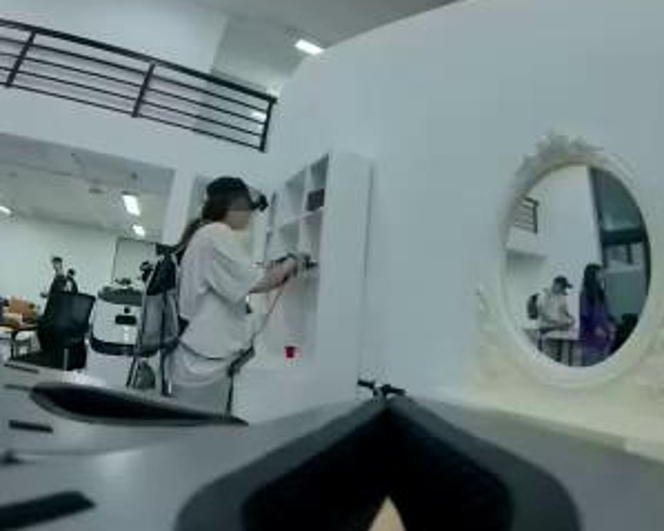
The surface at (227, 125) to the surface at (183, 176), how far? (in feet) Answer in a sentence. Taking depth into account, the surface at (227, 125) and the surface at (183, 176) are 2.6 feet apart.
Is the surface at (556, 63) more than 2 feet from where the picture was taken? yes
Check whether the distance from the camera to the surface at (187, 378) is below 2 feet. no
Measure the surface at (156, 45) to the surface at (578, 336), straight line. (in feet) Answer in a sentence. The direct distance between the surface at (156, 45) and the surface at (578, 336) works out to 16.1 feet.
